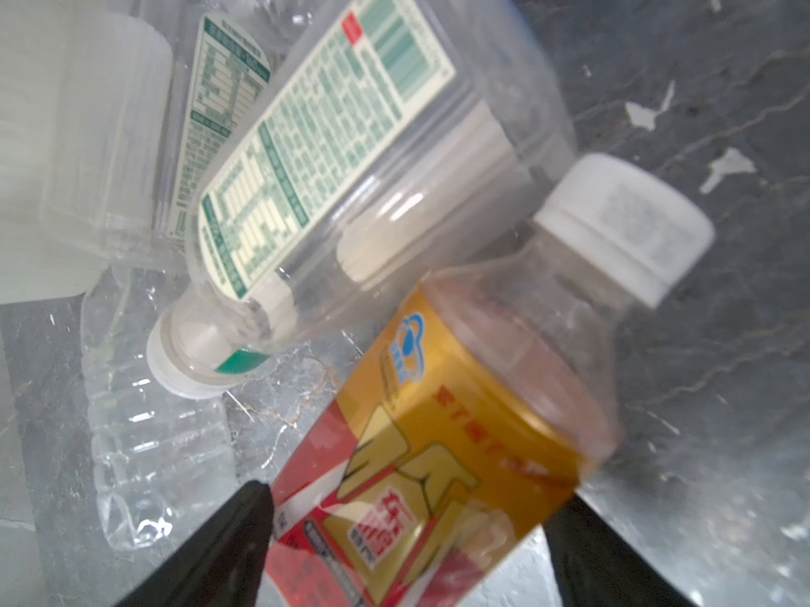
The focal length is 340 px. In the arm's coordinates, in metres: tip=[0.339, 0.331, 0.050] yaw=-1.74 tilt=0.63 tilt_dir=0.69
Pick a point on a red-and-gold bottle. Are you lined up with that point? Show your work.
Red-and-gold bottle: pixel (449, 420)
Going straight down, the gripper lands at: (405, 497)
Offset right in the picture ≈ 0.020 m
Offset up in the picture ≈ 0.031 m
Picture right, in the arm's axes = (cos(yaw), sin(yaw)) = (cos(-1.74), sin(-1.74)) = (-0.168, -0.986)
Picture up, in the arm's axes = (-sin(yaw), cos(yaw)) = (0.986, -0.168)
Move = offset right * picture right + offset up * picture up = 0.020 * (-0.168, -0.986) + 0.031 * (0.986, -0.168) = (0.027, -0.025) m
Goal = tip + move = (0.339, 0.331) + (0.027, -0.025) = (0.366, 0.306) m
Distance to move = sqrt(0.027^2 + (-0.025)^2) = 0.037 m
Lined up (within 0.02 m)? 0.037 >= 0.02, so no
